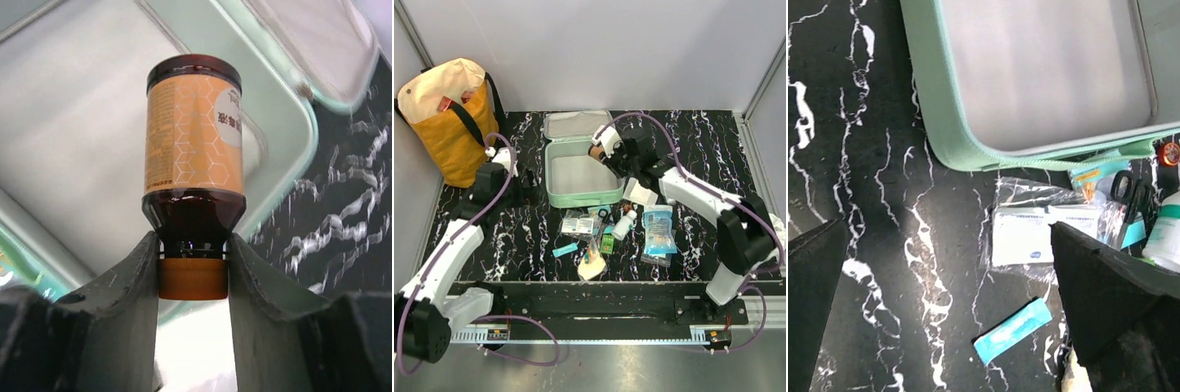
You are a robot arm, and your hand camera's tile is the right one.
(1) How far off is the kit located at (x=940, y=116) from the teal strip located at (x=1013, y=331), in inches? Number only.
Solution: 7.9
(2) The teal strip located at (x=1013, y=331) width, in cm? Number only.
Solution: 2.4
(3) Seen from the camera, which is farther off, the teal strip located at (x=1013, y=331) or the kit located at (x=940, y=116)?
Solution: teal strip
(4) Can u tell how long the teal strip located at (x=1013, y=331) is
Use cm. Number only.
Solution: 7.6
